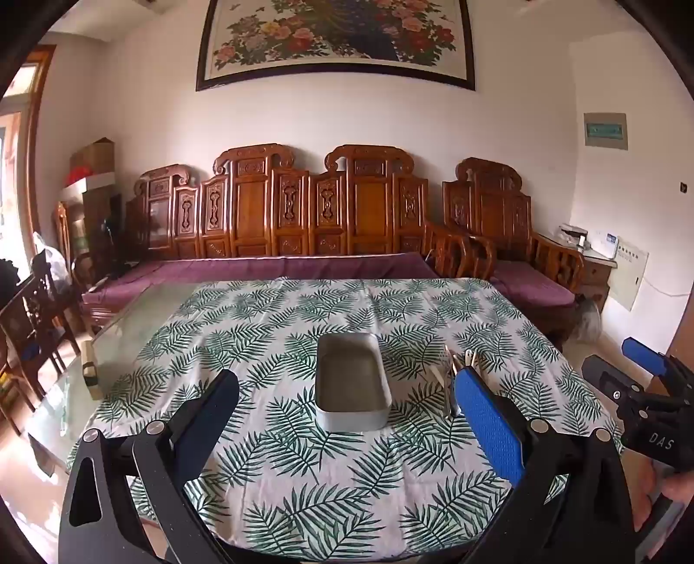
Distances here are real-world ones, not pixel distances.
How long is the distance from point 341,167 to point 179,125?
3.824ft

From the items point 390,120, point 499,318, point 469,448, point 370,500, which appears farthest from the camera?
point 390,120

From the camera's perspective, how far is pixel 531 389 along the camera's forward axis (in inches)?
17.49

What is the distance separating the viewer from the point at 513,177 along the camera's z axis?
1409 millimetres

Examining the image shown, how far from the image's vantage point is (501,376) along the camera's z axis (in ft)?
1.606

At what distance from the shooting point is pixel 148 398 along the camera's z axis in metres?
0.397

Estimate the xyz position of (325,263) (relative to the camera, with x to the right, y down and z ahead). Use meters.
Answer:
(-0.109, -0.164, 1.374)

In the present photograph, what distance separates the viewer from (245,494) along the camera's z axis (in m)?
0.274

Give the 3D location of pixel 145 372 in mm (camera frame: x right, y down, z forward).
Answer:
(-458, 175, 461)

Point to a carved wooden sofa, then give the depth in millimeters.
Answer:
(303,225), 1480 millimeters

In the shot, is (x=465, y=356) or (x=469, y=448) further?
(x=465, y=356)

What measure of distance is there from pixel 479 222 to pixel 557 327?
803mm

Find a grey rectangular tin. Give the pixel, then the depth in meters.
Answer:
(352,385), 0.485 meters

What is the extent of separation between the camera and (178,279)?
3.901 feet

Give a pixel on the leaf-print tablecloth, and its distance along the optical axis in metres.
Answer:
(303, 477), 0.313 metres

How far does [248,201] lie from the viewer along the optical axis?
1.437 metres

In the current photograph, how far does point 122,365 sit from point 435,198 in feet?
5.577

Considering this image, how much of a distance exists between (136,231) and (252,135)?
42.17 inches

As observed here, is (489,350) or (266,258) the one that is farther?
(266,258)

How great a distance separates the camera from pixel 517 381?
1.546ft

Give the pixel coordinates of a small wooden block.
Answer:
[91,368]
